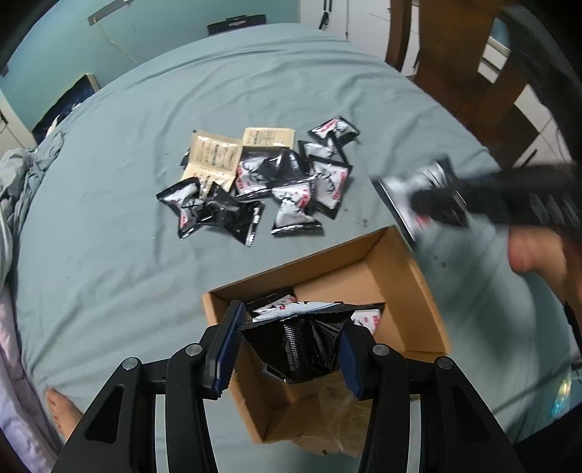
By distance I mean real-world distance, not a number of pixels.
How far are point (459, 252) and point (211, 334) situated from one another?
33.8cm

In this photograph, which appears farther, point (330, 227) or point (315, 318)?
point (330, 227)

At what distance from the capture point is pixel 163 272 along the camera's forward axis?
25.9cm

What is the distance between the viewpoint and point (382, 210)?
0.948 ft

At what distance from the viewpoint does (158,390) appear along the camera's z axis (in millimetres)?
62

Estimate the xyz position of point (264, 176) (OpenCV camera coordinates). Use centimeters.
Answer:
(-3.3, -9.7, 28.7)

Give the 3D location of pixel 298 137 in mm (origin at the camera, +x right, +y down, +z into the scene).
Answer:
(14, -177, 326)

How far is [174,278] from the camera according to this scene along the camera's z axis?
0.256 metres

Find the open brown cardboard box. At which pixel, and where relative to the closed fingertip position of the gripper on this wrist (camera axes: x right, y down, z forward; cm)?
(418,290), offset (11.9, 0.4, 5.2)

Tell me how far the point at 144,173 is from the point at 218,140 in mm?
161

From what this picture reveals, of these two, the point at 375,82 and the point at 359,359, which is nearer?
the point at 359,359

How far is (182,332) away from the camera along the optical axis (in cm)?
23.4

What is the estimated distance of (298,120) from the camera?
341 mm

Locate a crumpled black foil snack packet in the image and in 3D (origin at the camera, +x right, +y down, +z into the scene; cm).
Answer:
[298,341], at (0.4, 4.3, 9.9)

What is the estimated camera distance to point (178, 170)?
12.43 inches

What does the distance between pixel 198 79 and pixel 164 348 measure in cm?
57.8

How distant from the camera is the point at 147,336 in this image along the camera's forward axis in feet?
0.753

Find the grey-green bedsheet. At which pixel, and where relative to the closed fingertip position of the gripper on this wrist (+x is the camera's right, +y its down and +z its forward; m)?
(109,254), offset (-0.279, -0.026, 0.136)

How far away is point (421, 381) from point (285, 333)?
0.063 m

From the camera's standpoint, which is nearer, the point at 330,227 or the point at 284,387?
the point at 284,387
